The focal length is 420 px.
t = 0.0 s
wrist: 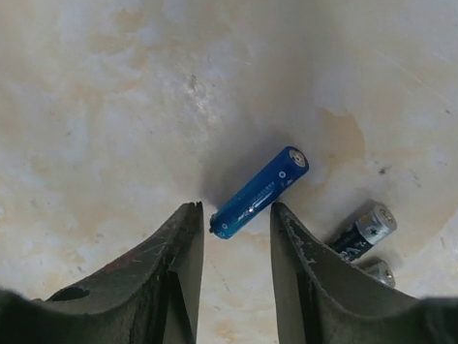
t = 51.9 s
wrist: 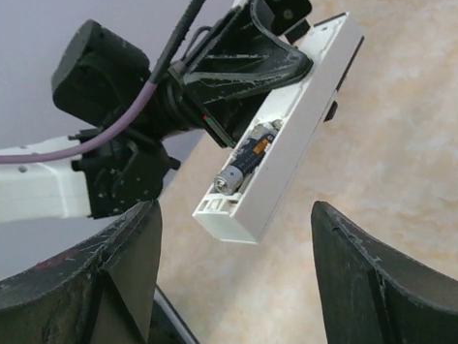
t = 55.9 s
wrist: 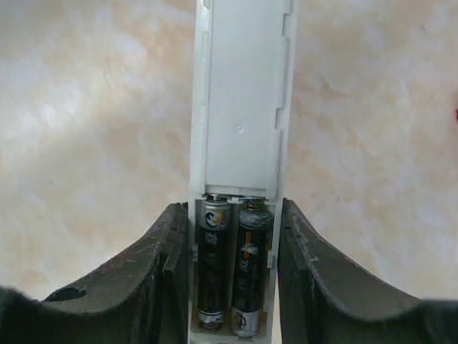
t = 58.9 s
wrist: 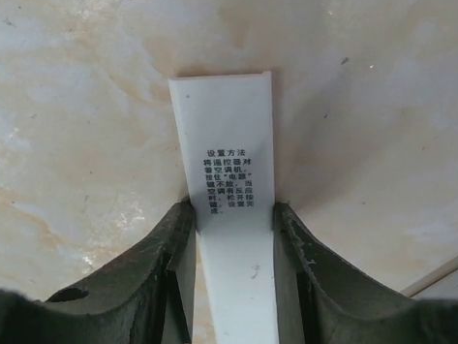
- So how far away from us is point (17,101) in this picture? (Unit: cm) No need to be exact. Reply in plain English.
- I'd say 13 centimetres.
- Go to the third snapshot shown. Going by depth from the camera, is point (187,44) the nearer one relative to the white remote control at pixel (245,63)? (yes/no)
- No.
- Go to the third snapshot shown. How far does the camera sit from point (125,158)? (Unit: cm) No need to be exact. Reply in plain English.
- Approximately 33 centimetres.
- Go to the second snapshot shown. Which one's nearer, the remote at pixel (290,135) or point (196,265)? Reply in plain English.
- It's the remote at pixel (290,135).
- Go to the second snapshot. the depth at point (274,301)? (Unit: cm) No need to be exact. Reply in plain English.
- About 51 centimetres from the camera.
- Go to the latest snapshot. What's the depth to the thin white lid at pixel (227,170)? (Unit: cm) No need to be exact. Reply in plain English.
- 13 centimetres.
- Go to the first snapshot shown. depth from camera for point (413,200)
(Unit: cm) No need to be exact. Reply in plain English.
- Looks like 13 centimetres.
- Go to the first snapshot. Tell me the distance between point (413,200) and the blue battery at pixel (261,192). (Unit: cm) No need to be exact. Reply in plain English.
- Roughly 5 centimetres.
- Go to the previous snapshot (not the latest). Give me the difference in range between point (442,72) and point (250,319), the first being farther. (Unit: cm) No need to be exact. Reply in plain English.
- 28 centimetres, approximately.
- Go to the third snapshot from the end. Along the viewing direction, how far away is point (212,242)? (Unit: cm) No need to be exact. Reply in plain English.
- 63 centimetres.
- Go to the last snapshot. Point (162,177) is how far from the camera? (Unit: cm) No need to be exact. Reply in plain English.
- 14 centimetres.
